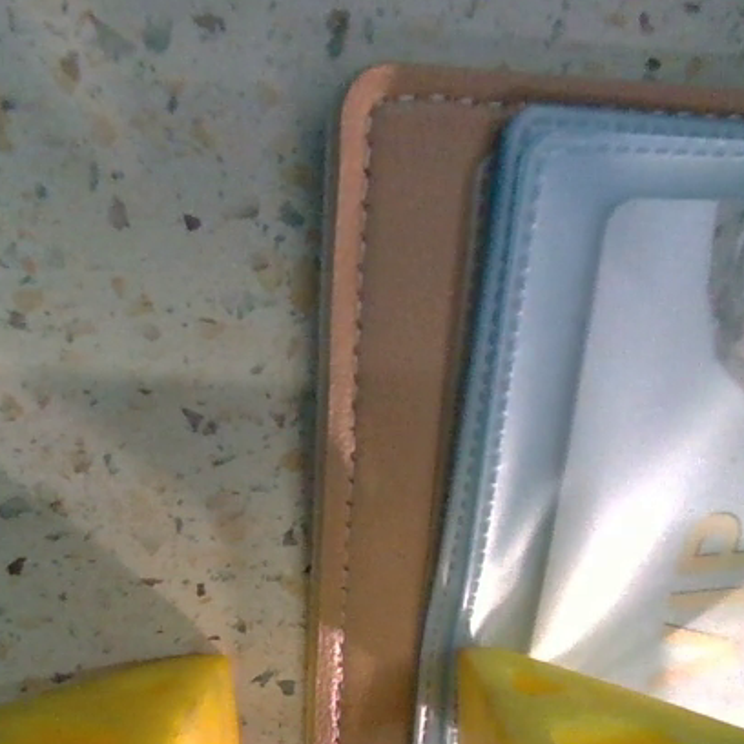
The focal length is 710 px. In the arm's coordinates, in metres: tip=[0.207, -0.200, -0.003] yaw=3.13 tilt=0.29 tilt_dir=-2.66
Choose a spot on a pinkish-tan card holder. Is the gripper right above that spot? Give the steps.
Pinkish-tan card holder: pixel (376, 440)
Going straight down, the gripper lands at: (339, 681)
Offset right in the image ≈ 0.004 m
Offset up in the image ≈ 0.034 m
Image right, in the arm's axes = (cos(yaw), sin(yaw)) = (cos(3.13), sin(3.13)) = (-1.000, 0.012)
Image up, in the arm's axes = (-sin(yaw), cos(yaw)) = (-0.012, -1.000)
Move = offset right · image right + offset up · image up = 0.004 · (-1.000, 0.012) + 0.034 · (-0.012, -1.000) = (-0.004, -0.034) m
Goal = tip + move = (0.207, -0.200) + (-0.004, -0.034) = (0.203, -0.234) m
Distance to move = √((-0.004)² + (-0.034)²) = 0.034 m
Lined up (within 0.02 m)? 0.034 ≥ 0.02, so no
